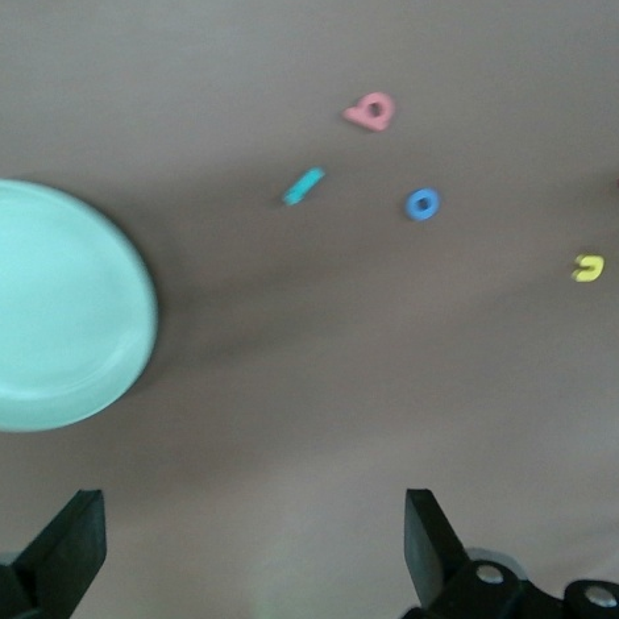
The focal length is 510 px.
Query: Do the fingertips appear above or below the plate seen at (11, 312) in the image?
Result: below
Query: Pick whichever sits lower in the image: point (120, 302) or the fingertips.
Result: the fingertips
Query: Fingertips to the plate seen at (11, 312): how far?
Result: 31.0 cm
